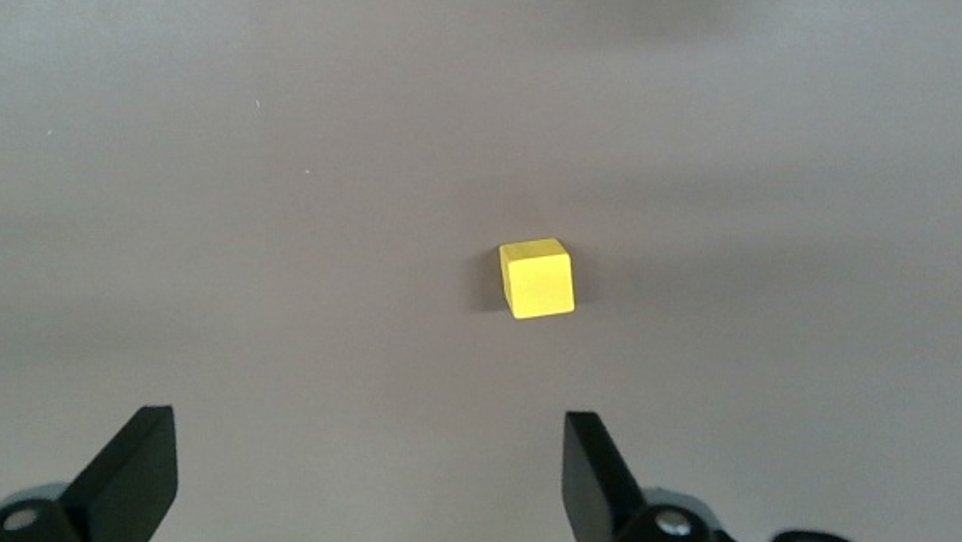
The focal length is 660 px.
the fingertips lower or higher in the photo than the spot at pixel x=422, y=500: higher
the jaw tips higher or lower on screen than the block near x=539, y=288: lower
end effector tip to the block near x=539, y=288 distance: 15 inches
